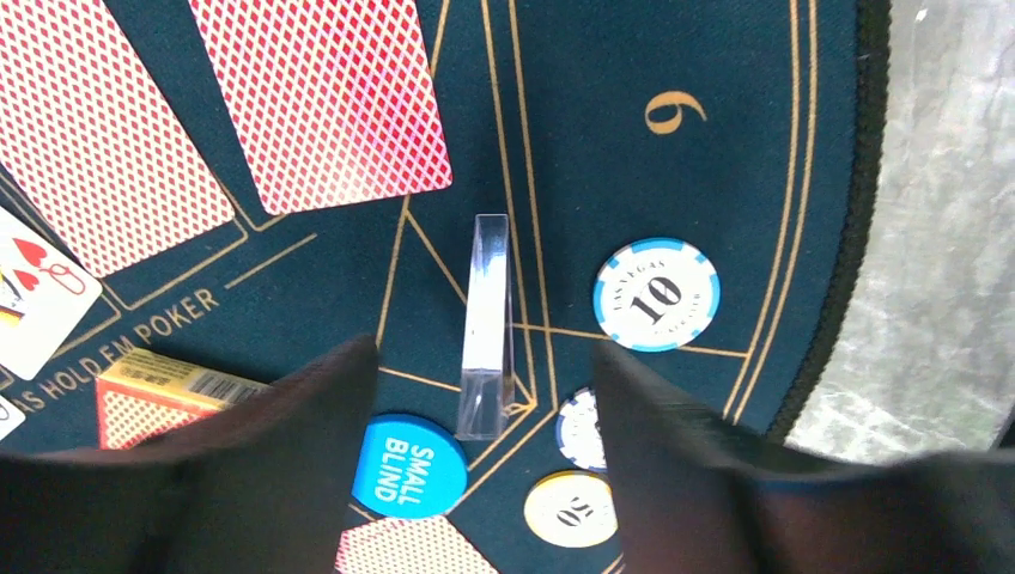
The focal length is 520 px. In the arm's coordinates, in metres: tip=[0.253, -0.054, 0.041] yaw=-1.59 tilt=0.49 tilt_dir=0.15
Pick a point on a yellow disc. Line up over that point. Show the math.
Yellow disc: at (569, 502)
Where the gripper would land: (496, 308)
Offset right in the picture ≈ 0.029 m
Offset up in the picture ≈ -0.085 m
Picture right, in the arm's axes = (cos(yaw), sin(yaw)) = (cos(-1.59), sin(-1.59)) = (-0.019, -1.000)
Picture up, in the arm's axes = (-sin(yaw), cos(yaw)) = (1.000, -0.019)
Move = offset right × picture right + offset up × picture up = 0.029 × (-0.019, -1.000) + (-0.085) × (1.000, -0.019) = (-0.086, -0.027) m
Goal = tip + move = (0.253, -0.054) + (-0.086, -0.027) = (0.167, -0.081) m
Distance to move = √((-0.086)² + (-0.027)²) = 0.090 m
Lined up already (within 0.02 m)? 0.090 ≥ 0.02, so no
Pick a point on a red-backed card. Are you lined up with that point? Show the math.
Red-backed card: at (318, 60)
Where the gripper would land: (496, 308)
Offset right in the picture ≈ -0.051 m
Offset up in the picture ≈ 0.077 m
Picture right, in the arm's axes = (cos(yaw), sin(yaw)) = (cos(-1.59), sin(-1.59)) = (-0.019, -1.000)
Picture up, in the arm's axes = (-sin(yaw), cos(yaw)) = (1.000, -0.019)
Move = offset right × picture right + offset up × picture up = -0.051 × (-0.019, -1.000) + 0.077 × (1.000, -0.019) = (0.078, 0.050) m
Goal = tip + move = (0.253, -0.054) + (0.078, 0.050) = (0.331, -0.004) m
Distance to move = √(0.078² + 0.050²) = 0.093 m
Lined up (within 0.02 m)? 0.093 ≥ 0.02, so no
